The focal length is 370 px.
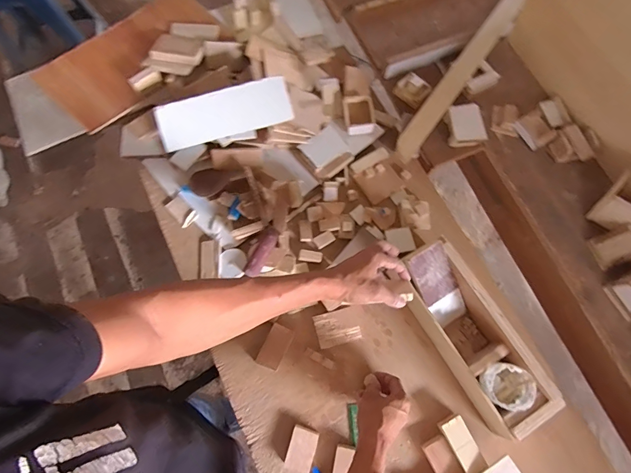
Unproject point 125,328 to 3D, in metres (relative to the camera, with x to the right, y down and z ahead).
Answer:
(-0.163, 0.079, 0.318)

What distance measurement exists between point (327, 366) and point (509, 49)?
805 millimetres

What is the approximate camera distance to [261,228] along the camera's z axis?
675mm

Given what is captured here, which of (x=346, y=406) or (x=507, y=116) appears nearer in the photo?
(x=346, y=406)

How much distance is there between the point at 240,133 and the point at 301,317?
0.361 meters

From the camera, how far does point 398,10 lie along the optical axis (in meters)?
0.806

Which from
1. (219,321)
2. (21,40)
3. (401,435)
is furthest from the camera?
(21,40)

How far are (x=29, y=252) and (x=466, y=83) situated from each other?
163.7 centimetres

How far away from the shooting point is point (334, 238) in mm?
696

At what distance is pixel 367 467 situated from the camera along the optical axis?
463 mm

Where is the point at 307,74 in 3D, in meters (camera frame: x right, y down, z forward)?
(-0.016, -0.344, 0.780)

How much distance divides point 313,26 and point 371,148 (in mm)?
342

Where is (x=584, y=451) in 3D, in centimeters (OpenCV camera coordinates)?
(44.2, 35.5, 59.3)

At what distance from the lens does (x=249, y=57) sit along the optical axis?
748 mm

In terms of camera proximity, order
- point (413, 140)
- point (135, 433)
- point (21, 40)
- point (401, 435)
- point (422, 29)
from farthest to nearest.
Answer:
point (21, 40) > point (422, 29) > point (413, 140) > point (401, 435) > point (135, 433)

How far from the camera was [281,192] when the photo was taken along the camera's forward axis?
0.706m

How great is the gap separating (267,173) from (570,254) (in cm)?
60.8

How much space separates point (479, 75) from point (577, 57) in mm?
174

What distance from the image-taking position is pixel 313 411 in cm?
62.1

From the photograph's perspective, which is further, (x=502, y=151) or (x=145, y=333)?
(x=502, y=151)

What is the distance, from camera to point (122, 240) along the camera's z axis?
4.895 feet

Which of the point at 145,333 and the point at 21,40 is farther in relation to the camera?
the point at 21,40

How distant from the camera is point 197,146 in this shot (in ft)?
2.304
